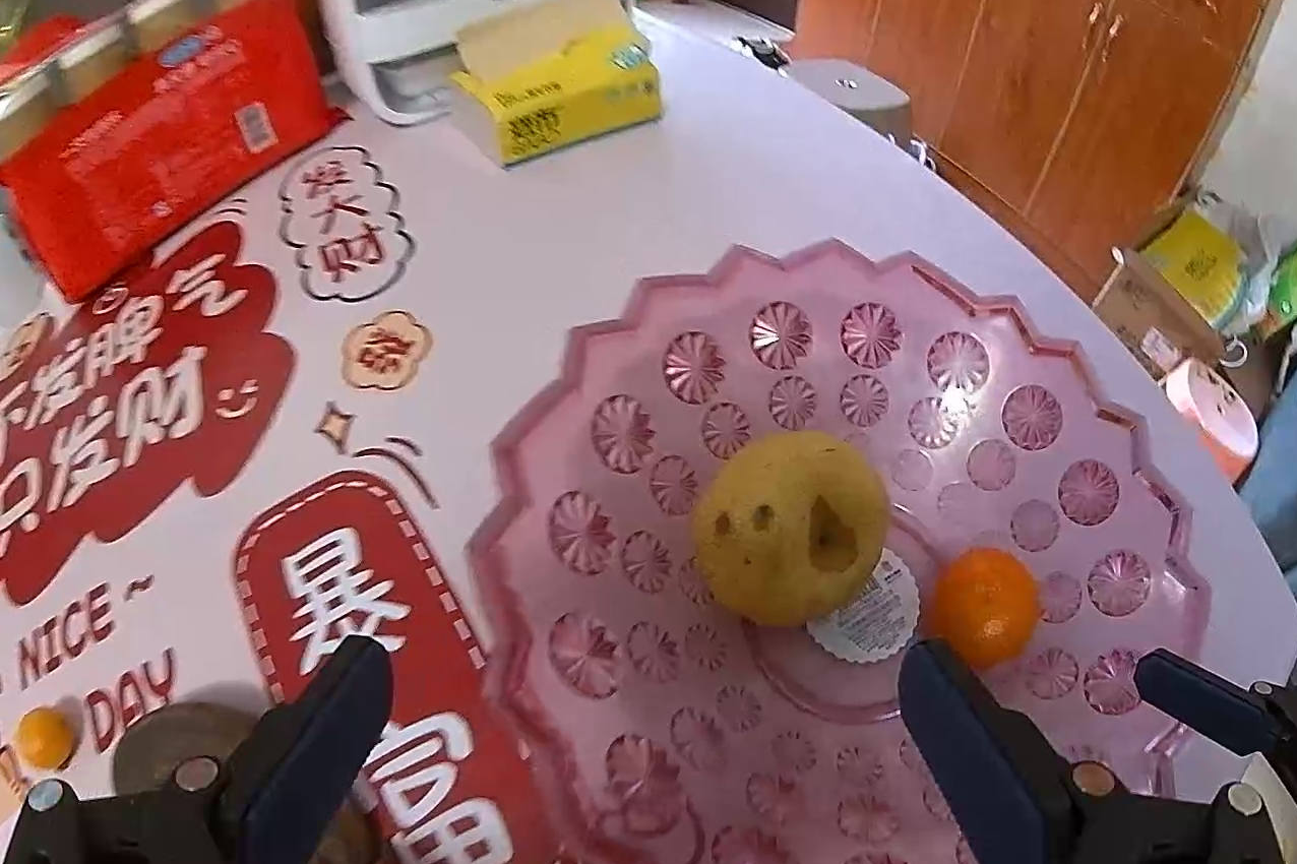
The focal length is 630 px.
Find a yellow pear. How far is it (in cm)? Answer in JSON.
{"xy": [789, 527], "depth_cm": 19.4}
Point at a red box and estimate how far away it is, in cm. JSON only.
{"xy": [166, 114], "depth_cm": 31.1}
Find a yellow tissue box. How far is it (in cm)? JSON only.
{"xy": [561, 84], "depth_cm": 36.9}
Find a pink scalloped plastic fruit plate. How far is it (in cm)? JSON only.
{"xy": [846, 348], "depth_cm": 26.2}
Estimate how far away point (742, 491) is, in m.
0.20
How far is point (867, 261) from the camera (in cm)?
25.2
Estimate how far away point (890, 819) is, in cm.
17.4
